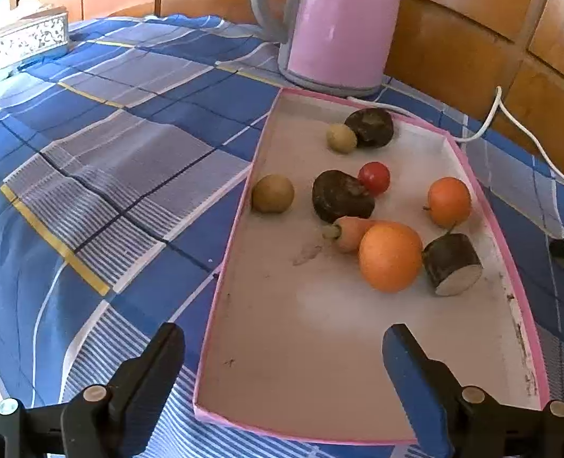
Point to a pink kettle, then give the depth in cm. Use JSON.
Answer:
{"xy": [338, 3], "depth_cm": 31.1}

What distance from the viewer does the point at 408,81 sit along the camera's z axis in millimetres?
501

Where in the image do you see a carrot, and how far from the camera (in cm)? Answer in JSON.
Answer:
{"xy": [351, 233], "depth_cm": 19.3}

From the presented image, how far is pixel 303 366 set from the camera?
15.3 cm

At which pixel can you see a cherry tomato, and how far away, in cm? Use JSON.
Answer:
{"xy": [374, 178], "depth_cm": 24.3}

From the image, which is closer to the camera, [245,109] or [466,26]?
[245,109]

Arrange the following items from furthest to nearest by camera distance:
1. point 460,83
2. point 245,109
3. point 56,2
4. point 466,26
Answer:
point 56,2 > point 460,83 > point 466,26 > point 245,109

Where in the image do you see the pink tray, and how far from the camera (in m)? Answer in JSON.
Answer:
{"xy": [227, 272], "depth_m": 0.161}

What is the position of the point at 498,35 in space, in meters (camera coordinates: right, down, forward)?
(0.347, -0.316, 0.372)

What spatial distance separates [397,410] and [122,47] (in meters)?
0.62

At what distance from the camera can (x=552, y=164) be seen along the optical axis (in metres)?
0.39

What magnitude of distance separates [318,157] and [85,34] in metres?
0.64

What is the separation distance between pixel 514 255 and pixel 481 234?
0.06 m

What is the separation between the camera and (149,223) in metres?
0.20

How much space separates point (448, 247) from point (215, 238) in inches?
5.72

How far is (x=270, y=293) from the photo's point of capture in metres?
0.18

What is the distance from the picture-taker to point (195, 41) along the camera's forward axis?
48.6cm

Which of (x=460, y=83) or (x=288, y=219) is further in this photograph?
(x=460, y=83)

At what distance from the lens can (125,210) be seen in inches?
7.98

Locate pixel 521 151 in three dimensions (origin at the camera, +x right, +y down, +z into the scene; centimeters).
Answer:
(38.9, -12.9, 41.7)

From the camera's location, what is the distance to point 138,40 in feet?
1.61
